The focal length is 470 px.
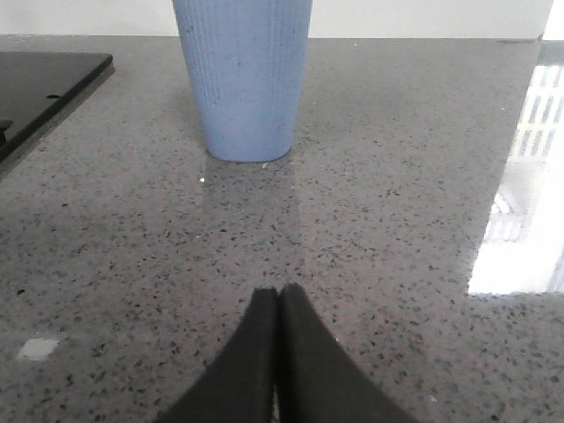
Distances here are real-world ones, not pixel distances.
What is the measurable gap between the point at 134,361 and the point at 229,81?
0.493ft

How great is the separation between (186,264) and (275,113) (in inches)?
4.20

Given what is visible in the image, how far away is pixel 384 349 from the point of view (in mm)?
175

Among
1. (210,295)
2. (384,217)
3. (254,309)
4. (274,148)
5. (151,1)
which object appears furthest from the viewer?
(151,1)

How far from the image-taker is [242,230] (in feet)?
0.763

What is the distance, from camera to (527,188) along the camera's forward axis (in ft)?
0.897

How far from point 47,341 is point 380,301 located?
12.9cm

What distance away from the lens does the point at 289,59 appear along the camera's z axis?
25.2 cm

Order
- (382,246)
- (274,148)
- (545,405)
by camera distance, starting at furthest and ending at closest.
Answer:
(274,148) > (382,246) > (545,405)

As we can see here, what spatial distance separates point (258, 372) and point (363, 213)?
0.585 ft

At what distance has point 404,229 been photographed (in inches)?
9.30

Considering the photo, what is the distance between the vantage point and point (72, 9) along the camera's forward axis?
523 millimetres

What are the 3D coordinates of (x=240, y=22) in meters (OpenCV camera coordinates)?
(-0.020, -0.093, 0.230)

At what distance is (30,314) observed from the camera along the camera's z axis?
0.186 m

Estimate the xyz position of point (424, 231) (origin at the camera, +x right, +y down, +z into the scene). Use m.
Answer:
(0.071, 0.010, 0.235)

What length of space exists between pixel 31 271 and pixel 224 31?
0.144 meters

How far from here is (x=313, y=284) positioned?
202mm

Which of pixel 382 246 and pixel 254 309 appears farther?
pixel 382 246

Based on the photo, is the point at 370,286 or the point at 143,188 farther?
the point at 143,188

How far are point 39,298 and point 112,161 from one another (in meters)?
0.117

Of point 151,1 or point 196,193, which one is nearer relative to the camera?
point 196,193

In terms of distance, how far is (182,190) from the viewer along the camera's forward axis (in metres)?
0.263

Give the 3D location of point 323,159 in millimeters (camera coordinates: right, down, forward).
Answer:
(26, -33, 296)
